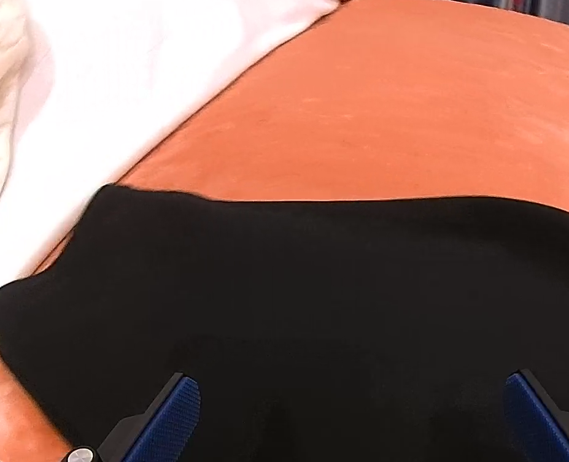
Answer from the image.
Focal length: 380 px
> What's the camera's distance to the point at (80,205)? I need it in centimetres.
29.5 cm.
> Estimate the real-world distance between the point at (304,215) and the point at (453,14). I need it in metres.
Somewhere around 0.883 m.
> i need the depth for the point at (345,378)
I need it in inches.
The camera is 5.5 in from the point at (345,378).
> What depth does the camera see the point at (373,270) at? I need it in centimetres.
It's 17.1 cm away.
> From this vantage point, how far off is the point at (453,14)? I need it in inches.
I'd say 30.8 in.
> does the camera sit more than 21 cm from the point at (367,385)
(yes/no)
no
